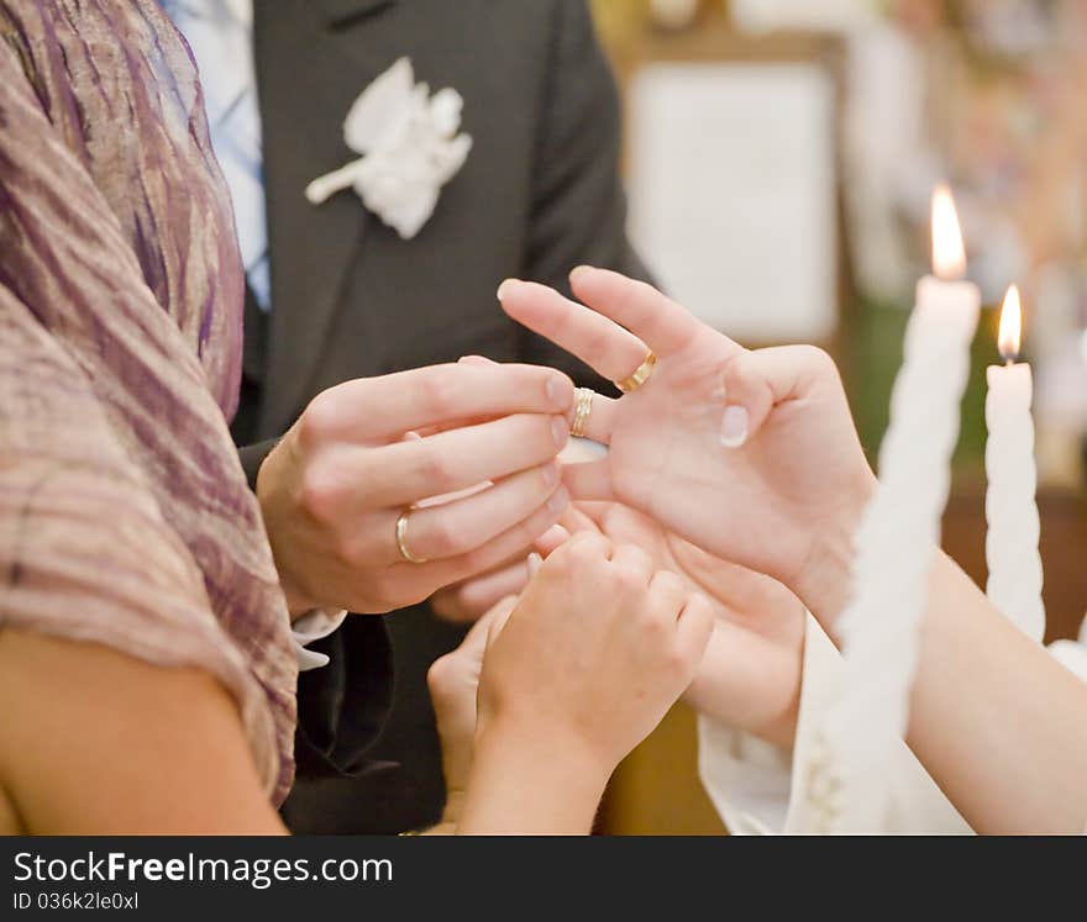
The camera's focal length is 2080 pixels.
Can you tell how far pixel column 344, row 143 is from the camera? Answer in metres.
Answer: ~1.041 metres
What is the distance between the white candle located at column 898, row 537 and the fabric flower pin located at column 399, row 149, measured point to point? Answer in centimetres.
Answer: ~44.4 centimetres
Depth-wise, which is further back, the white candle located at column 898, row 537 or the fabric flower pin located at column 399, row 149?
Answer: The fabric flower pin
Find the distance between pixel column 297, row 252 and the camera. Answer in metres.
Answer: ~0.989 metres
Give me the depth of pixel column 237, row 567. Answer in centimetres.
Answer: ~72.5 centimetres
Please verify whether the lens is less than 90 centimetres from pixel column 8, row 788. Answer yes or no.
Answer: Yes
